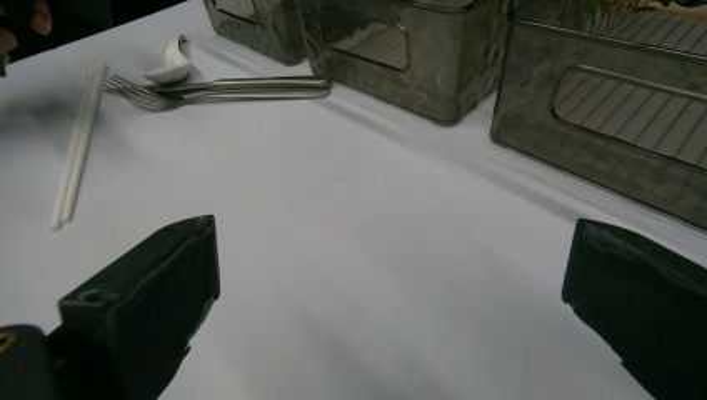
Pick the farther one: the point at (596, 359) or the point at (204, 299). The point at (596, 359)
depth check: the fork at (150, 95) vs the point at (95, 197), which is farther The fork at (150, 95)
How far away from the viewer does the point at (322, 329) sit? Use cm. Approx. 16.2 centimeters
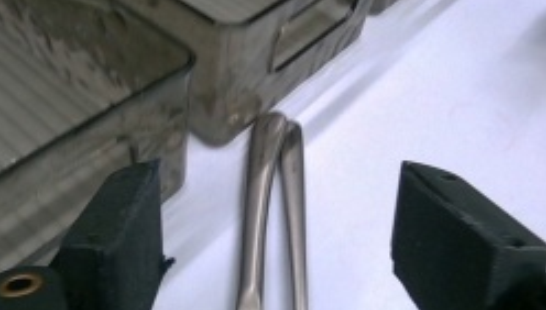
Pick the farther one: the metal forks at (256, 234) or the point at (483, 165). The point at (483, 165)
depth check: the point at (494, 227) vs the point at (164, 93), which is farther The point at (164, 93)
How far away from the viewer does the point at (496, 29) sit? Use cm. Approx. 36.8 centimeters
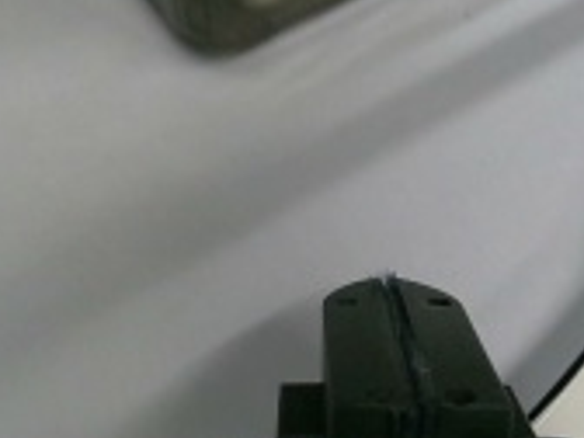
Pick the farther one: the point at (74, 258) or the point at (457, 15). The point at (457, 15)
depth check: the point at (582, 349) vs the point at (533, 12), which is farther The point at (533, 12)
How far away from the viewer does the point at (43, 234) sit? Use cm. Approx. 12.7 centimeters
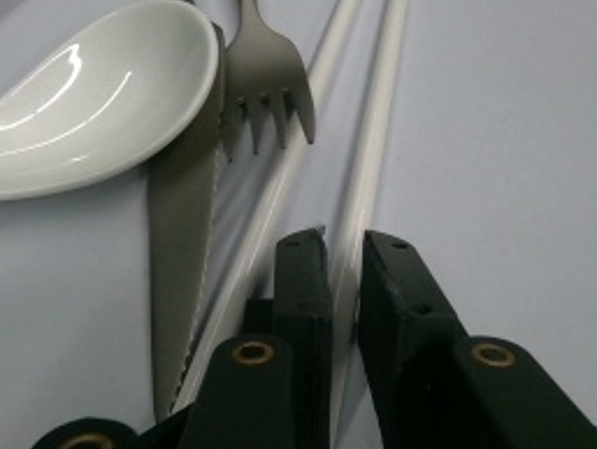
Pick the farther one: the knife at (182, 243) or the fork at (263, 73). The fork
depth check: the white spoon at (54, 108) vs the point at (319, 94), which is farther The point at (319, 94)
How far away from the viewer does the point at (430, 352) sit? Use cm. Approx. 7.1 centimeters
